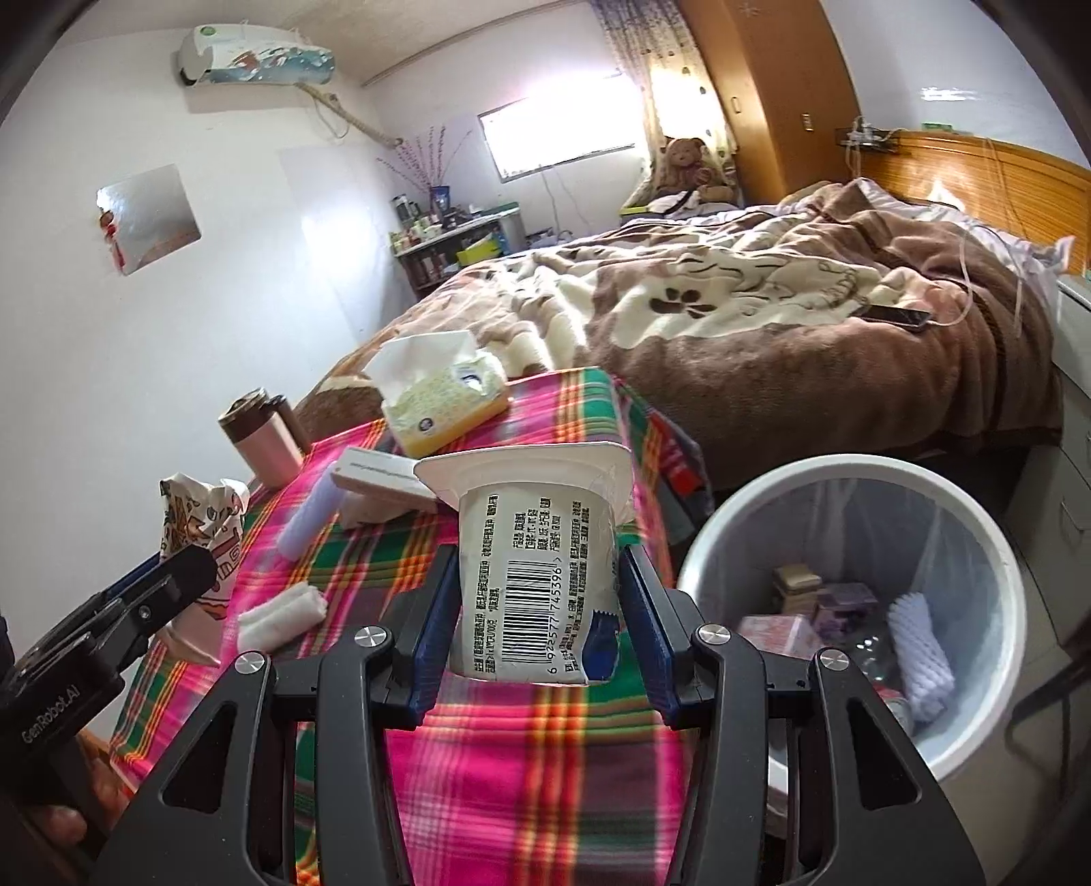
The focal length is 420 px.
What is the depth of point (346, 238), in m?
1.85
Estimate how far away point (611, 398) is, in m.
0.44
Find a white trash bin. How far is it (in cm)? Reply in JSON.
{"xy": [884, 524], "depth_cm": 23.9}
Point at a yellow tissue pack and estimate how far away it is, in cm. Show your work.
Pixel: (441, 386)
Endpoints: (383, 413), (487, 351)
Apparent size = √((487 - 383)² + (413 - 351)²) = 121 px
Actual size ≈ 14.1 cm
Distance from the camera = focal length · actual size / apparent size = 420 · 14.1 / 121 = 48.9 cm
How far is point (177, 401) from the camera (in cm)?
101.4
